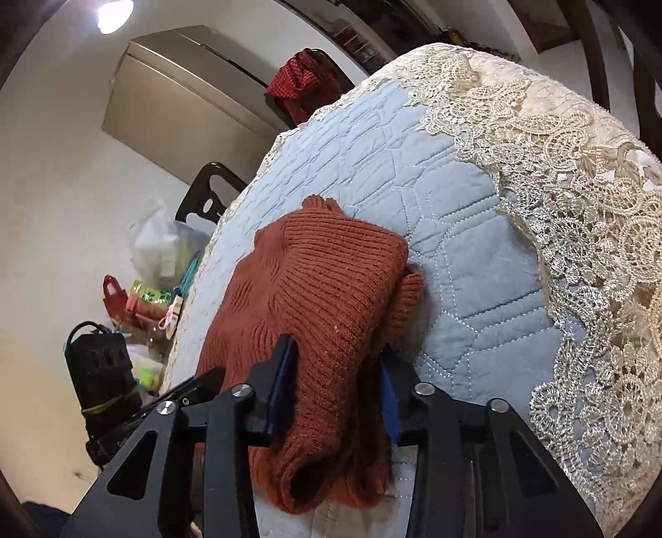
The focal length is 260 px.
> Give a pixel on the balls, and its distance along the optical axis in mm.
Not found
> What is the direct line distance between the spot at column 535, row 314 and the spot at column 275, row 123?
1275 mm
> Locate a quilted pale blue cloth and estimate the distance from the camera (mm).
column 455, row 231, 120 mm
